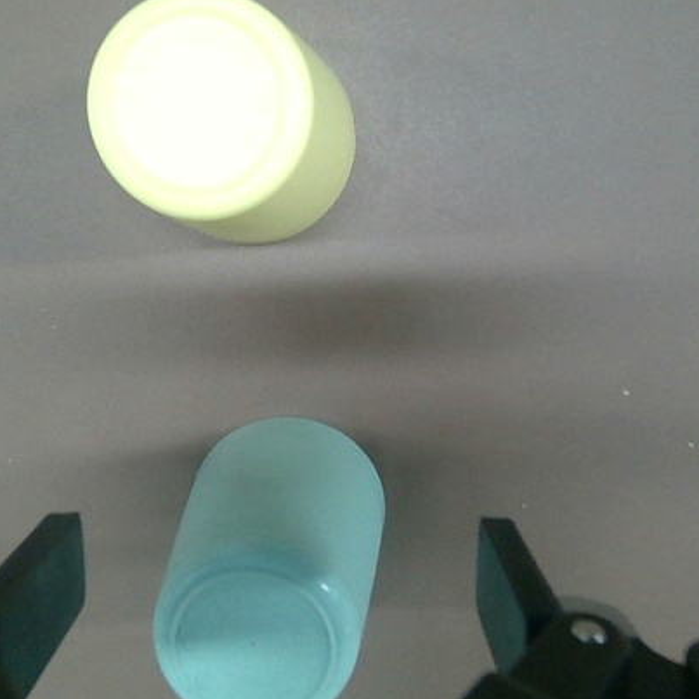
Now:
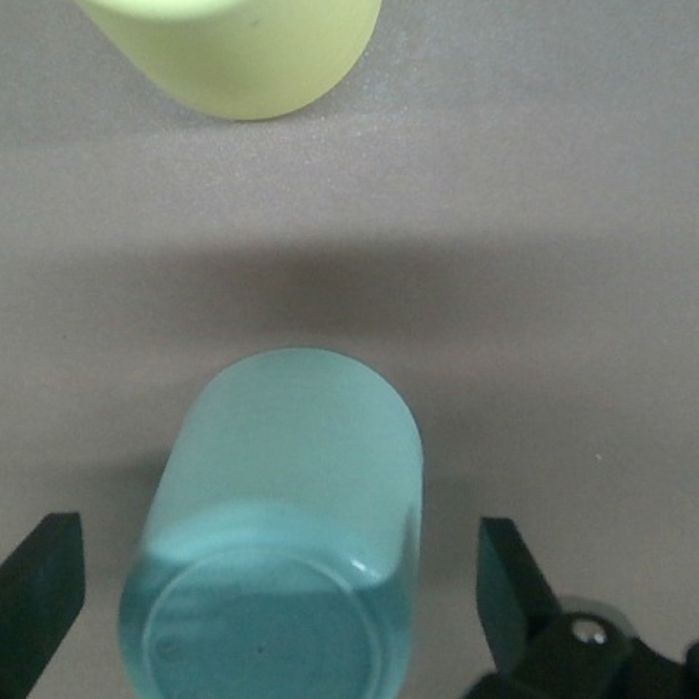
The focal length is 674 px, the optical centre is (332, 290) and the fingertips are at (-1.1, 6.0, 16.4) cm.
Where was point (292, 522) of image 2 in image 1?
[276, 555]
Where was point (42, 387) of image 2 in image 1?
[87, 443]
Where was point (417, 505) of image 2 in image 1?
[376, 540]
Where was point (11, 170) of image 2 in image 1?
[70, 277]
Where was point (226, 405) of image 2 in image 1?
[231, 463]
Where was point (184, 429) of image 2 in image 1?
[198, 479]
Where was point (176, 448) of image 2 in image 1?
[192, 493]
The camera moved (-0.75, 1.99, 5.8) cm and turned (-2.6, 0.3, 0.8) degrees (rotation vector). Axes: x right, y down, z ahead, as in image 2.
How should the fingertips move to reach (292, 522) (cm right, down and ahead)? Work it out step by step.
Match in image 1: (276, 555)
Lens distortion: small
With the camera's turn undone = (276, 555) rotated by (2.6, -0.3, -0.8) degrees = (277, 521)
Disparity in x = 277 - 292 = -15 px
Pixels from centre = 277 - 332 = -55 px
Depth = (focal length * move right - pixels from centre * move ahead) / disparity = (674 * (-0.75) - (-55) * 5.8) / (-15) = (-505.5 - (-319)) / (-15) = -186.5 / (-15) = 12.4 cm
Right of the camera = (x - centre x) * depth / focal length = (292 - 332) * 12.4 / 674 = -0.7 cm
Down from the camera = (y - centre y) * depth / focal length = (522 - 290) * 12.4 / 674 = 4.3 cm
From the fingertips = (right, down, depth) - fingertips = (-0.7, 4.3, 12.4) - (-1.1, 6.0, 16.4) = (0.4, -1.7, -4.0) cm
Between the fingers? no
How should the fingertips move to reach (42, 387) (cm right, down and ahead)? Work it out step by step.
Match in image 1: (87, 443)
Lens distortion: small
With the camera's turn undone = (87, 443) rotated by (2.6, -0.3, -0.8) degrees = (87, 415)
Disparity in x = 87 - 42 = 45 px
Pixels from centre = 87 - 332 = -245 px
Depth = (focal length * move right - pixels from centre * move ahead) / disparity = (674 * (-0.75) - (-245) * 5.8) / 45 = (-505.5 - (-1421)) / 45 = 915.5 / 45 = 20.3 cm
Right of the camera = (x - centre x) * depth / focal length = (42 - 332) * 20.3 / 674 = -8.7 cm
Down from the camera = (y - centre y) * depth / focal length = (387 - 290) * 20.3 / 674 = 2.9 cm
From the fingertips = (right, down, depth) - fingertips = (-8.7, 2.9, 20.3) - (-1.1, 6.0, 16.4) = (-7.6, -3.1, 3.9) cm
Between the fingers? no
